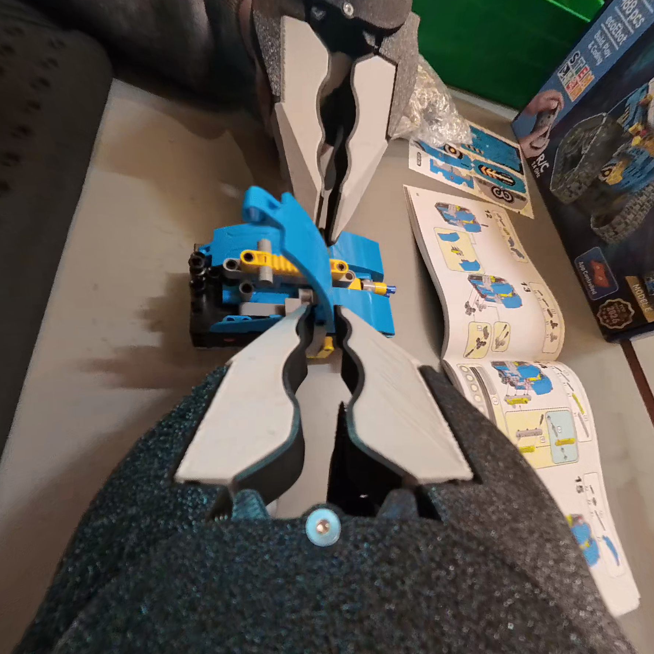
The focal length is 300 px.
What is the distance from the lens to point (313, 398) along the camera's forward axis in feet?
0.64

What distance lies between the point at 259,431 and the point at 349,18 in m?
0.20

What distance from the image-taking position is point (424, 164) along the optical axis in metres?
0.33

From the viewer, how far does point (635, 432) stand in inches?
10.90

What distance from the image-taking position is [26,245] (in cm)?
16.2

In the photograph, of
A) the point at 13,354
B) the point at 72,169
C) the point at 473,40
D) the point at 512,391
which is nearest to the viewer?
the point at 13,354

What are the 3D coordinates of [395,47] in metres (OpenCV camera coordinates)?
(0.037, -0.152, 0.169)

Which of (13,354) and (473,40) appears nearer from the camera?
(13,354)

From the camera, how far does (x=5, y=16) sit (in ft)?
0.67

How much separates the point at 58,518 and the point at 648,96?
536mm

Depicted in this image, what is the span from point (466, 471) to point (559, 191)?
0.43 metres

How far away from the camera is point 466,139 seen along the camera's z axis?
32.9 cm

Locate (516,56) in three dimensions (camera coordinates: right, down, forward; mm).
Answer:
(233, -330, 379)

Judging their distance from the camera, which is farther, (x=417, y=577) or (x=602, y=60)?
(x=602, y=60)

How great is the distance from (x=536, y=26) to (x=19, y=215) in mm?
523

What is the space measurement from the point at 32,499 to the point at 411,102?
0.39m

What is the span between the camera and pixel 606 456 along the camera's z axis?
255 millimetres

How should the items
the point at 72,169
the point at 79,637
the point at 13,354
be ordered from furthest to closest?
the point at 72,169, the point at 13,354, the point at 79,637

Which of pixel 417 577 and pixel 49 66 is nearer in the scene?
pixel 417 577

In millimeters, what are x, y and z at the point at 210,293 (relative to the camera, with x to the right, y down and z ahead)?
(-61, -17, 158)

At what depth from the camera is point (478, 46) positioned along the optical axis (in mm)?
368

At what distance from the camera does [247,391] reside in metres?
0.09

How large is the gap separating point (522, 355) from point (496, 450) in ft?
0.77
